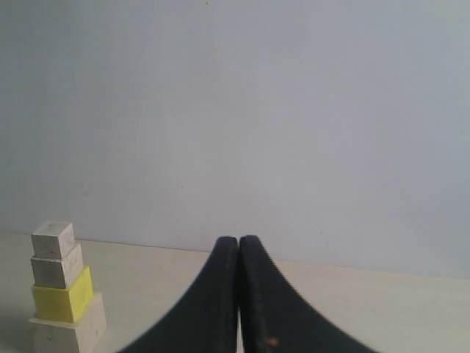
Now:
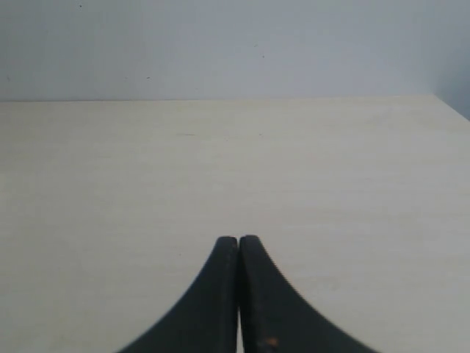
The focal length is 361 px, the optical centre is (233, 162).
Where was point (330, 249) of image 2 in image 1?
out of view
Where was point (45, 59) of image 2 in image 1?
[153, 221]
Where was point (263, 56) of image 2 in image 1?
[323, 234]
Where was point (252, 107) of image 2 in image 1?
[312, 276]
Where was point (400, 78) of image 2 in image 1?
[452, 265]
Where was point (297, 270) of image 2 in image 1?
out of view
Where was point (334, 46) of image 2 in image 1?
[387, 233]
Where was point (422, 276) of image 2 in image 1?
out of view
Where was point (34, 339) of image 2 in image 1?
out of view
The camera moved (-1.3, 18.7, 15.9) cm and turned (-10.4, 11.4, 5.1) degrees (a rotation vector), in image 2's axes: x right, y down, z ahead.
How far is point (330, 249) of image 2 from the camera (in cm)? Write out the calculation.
In image 1: out of view, so can't triangulate
Estimated depth: about 35.8 cm
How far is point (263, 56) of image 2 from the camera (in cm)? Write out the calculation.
In image 1: (323, 234)
Lens distortion: small
Without the rotation = (323, 234) rotated by (10.4, -11.4, -5.1) degrees = (251, 162)
Disparity in y = 162 - 56 = 106 px
Pixels from centre = 162 - 162 = 0 px
Depth = (focal length * move down - pixels from centre * move ahead) / disparity = (361 * 18.7 - 0 * 15.9) / 106 = (6750.7 - 0) / 106 = 6750.7 / 106 = 63.7 cm
